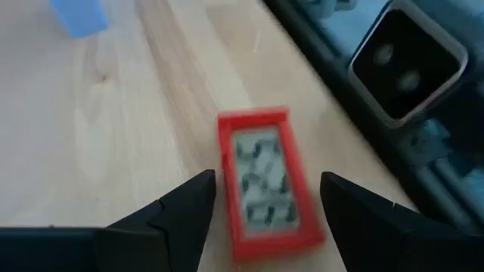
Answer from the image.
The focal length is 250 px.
Q: In standard pixel coordinates, does the red clock have a smaller x-coordinate than the pale blue block at (81, 14)?
A: No
Q: If this picture were projected onto a translucent screen, which side would the pale blue block at (81, 14) be on for someone watching from behind it: right or left?
A: Right
